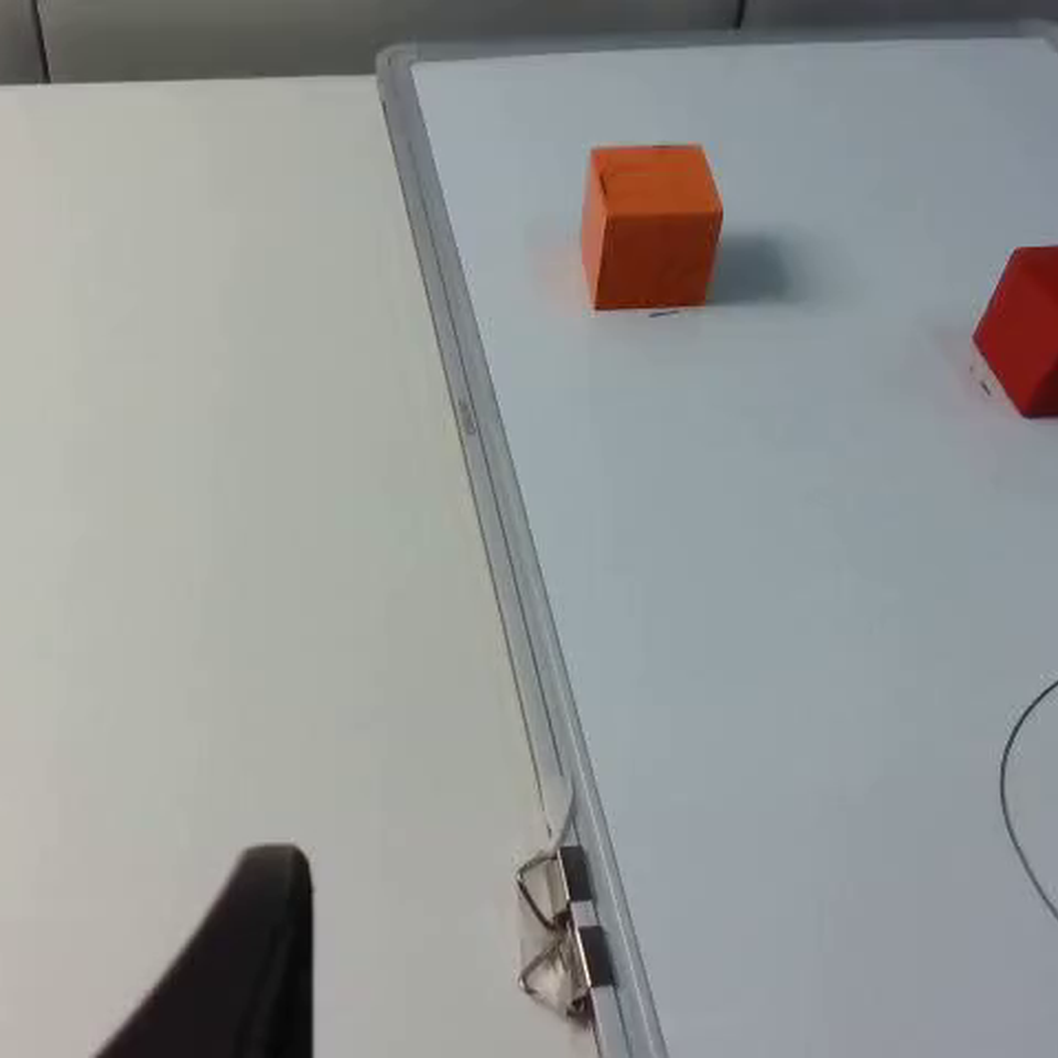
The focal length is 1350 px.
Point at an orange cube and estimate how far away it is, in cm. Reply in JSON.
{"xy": [649, 223], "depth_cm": 57.0}
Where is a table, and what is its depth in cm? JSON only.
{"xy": [62, 483], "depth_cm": 53.4}
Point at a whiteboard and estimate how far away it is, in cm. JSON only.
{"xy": [768, 618], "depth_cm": 49.3}
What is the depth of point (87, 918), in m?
0.415
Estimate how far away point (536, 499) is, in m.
0.530
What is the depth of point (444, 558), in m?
0.513
